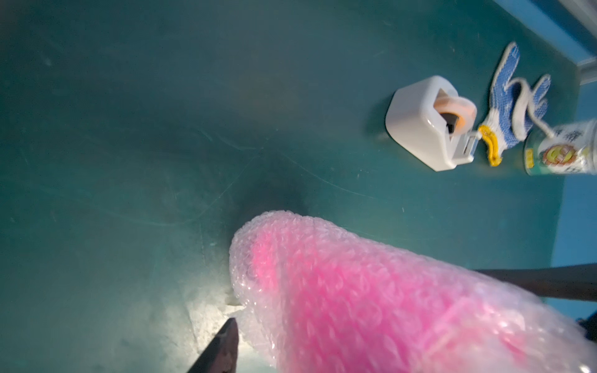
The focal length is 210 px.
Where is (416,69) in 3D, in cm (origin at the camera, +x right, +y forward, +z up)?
(15.2, 26.3, 14.3)

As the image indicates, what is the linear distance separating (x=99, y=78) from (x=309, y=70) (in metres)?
0.17

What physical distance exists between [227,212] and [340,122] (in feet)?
0.48

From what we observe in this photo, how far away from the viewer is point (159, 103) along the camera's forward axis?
6.52 inches

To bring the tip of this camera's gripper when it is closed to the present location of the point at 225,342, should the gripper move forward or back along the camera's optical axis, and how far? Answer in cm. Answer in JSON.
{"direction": "back", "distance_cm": 2.1}

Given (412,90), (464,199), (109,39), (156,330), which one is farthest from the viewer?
(464,199)

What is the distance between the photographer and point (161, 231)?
0.17 meters

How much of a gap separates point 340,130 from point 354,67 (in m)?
0.07

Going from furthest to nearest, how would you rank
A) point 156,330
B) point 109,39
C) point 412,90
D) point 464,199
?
point 464,199 → point 412,90 → point 156,330 → point 109,39

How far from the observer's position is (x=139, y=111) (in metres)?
0.16

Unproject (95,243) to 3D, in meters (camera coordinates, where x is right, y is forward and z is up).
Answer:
(-0.152, 0.158, -0.038)

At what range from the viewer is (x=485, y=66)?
0.31m

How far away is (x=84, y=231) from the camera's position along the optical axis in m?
0.15

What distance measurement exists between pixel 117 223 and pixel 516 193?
0.58 m

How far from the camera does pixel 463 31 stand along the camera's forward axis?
11.37 inches

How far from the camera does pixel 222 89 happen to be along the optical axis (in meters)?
0.18

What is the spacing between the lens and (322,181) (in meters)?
0.23

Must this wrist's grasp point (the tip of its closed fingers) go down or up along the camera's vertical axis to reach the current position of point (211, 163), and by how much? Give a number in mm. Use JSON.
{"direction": "up", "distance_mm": 73}

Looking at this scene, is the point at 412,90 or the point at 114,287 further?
the point at 412,90

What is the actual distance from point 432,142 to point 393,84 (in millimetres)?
81

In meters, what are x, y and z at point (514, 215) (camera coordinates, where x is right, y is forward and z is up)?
(0.402, 0.383, -0.043)

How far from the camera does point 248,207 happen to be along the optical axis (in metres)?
0.20

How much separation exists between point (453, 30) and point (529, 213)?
362 mm

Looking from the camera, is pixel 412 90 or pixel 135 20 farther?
pixel 412 90

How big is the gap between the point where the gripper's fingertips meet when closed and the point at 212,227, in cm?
12.1

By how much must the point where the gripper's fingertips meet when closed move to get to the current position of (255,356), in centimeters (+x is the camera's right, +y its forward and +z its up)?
(-4.1, 11.6, -10.7)

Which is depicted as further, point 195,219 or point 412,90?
point 412,90
